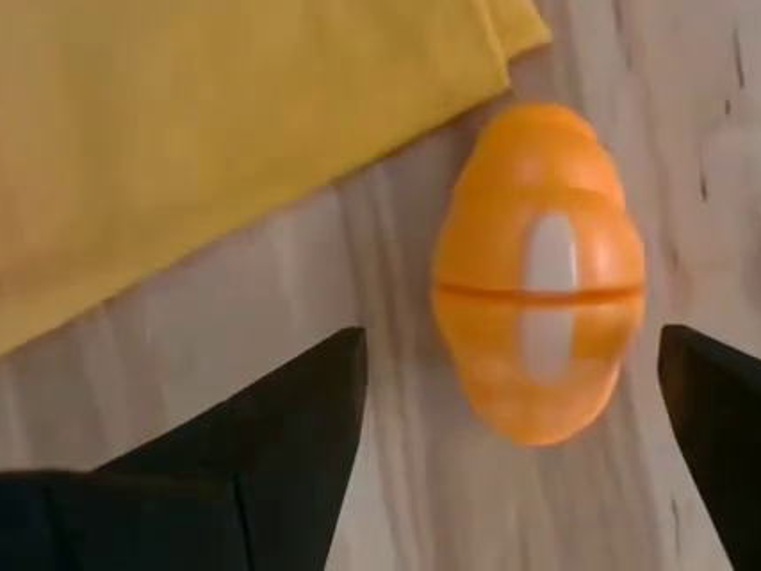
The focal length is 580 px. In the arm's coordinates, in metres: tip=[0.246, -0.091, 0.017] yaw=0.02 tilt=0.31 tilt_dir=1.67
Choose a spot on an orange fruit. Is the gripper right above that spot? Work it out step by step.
Orange fruit: at (539, 268)
Going straight down, the gripper lands at: (522, 349)
Offset right in the image ≈ 0.002 m
Offset up in the image ≈ 0.015 m
Image right, in the arm's axes = (cos(yaw), sin(yaw)) = (cos(0.02), sin(0.02)) = (1.000, 0.020)
Image up, in the arm's axes = (-sin(yaw), cos(yaw)) = (-0.020, 1.000)
Move = offset right · image right + offset up · image up = 0.002 · (1.000, 0.020) + 0.015 · (-0.020, 1.000) = (0.002, 0.015) m
Target = tip + move = (0.246, -0.091) + (0.002, 0.015) = (0.248, -0.076) m
Distance to move = √(0.002² + 0.015²) = 0.015 m
Lined up (within 0.02 m)? 0.015 < 0.02, so yes
